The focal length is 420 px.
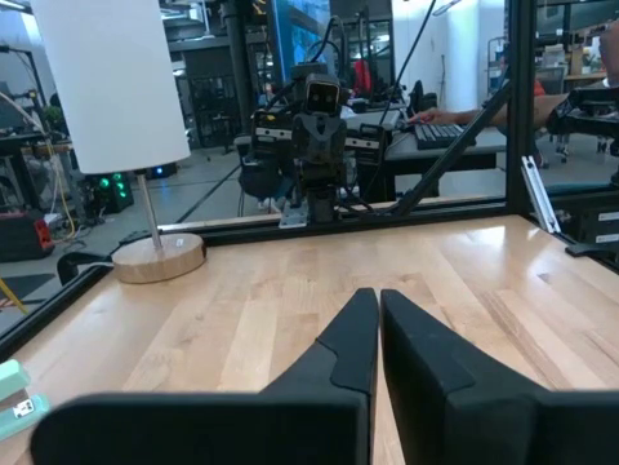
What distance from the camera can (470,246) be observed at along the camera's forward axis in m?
0.632

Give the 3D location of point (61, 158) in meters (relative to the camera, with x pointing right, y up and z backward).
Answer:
(-2.396, 0.718, -4.217)

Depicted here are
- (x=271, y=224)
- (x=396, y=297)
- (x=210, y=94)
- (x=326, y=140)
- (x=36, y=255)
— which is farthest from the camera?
(x=210, y=94)

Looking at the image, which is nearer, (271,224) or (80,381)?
(80,381)

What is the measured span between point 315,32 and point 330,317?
113.2cm

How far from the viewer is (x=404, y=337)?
7.8 cm

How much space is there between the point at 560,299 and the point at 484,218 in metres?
0.311

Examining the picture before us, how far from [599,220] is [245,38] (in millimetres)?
988

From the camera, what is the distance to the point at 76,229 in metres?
4.237

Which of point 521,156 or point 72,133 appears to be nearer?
point 72,133

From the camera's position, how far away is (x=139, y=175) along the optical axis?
0.655 metres

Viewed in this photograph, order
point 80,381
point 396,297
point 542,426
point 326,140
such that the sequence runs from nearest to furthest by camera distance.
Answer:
point 542,426, point 396,297, point 80,381, point 326,140

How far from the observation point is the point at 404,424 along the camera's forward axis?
8.1 cm

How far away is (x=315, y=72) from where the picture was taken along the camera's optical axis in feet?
2.067

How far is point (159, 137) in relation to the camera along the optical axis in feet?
2.016

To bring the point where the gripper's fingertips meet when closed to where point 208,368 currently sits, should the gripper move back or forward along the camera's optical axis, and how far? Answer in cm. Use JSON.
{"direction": "forward", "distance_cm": 30.9}

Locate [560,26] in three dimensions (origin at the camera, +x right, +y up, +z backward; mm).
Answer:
(2558, 2100, -4052)

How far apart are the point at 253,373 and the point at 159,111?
404 millimetres

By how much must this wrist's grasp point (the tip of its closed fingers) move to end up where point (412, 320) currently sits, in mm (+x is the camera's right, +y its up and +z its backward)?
(2, 2, 25)

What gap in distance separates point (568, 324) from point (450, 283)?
14.8 centimetres

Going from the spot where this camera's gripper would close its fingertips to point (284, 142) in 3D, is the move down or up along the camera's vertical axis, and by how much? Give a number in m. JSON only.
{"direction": "up", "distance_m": 0.147}

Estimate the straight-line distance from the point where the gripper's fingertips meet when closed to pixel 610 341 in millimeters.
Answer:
380

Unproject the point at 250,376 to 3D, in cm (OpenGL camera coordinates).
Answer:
(-5.4, -13.5, -39.6)

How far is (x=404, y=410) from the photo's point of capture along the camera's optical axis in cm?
8.0

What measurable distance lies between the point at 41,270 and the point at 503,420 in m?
3.899

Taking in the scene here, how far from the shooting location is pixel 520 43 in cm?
65.5

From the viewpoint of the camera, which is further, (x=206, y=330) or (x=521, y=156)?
(x=521, y=156)
